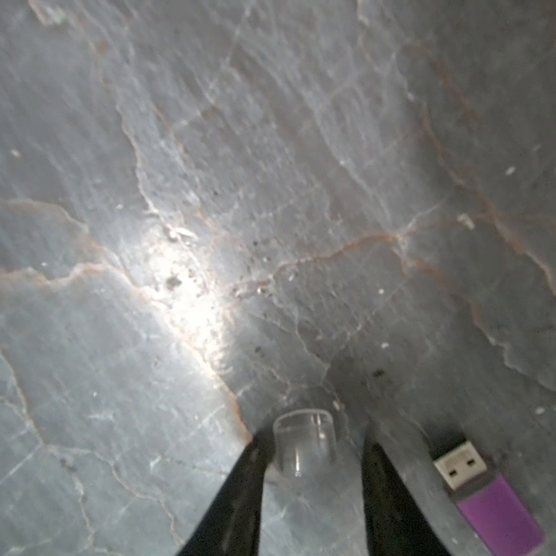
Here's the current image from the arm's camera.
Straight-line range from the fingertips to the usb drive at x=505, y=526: 2 inches.
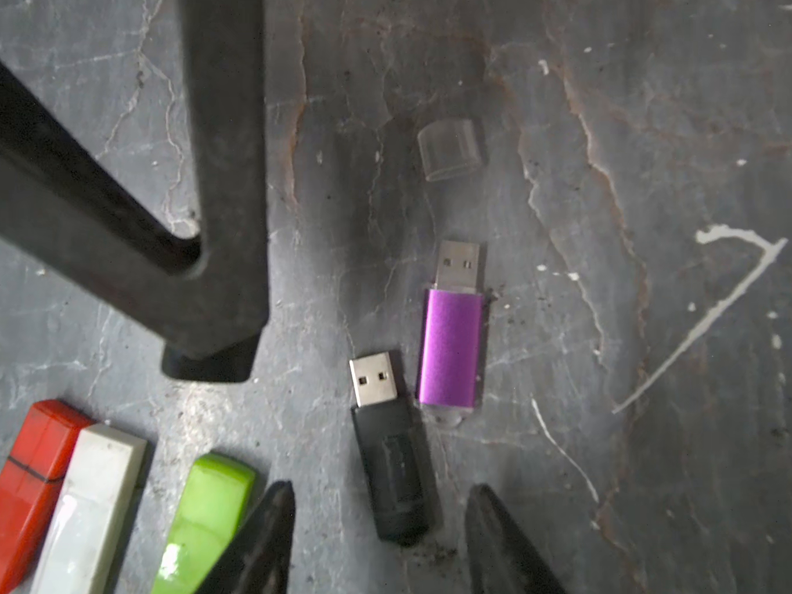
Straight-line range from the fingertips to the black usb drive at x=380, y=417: 1 inch.
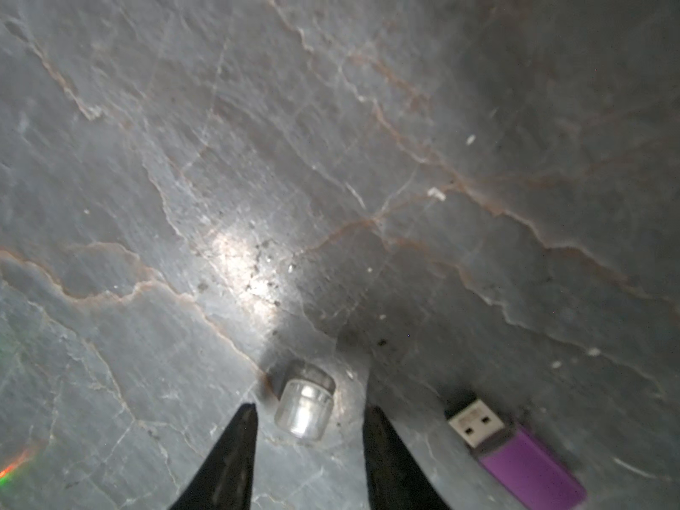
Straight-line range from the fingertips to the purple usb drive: 2 inches.
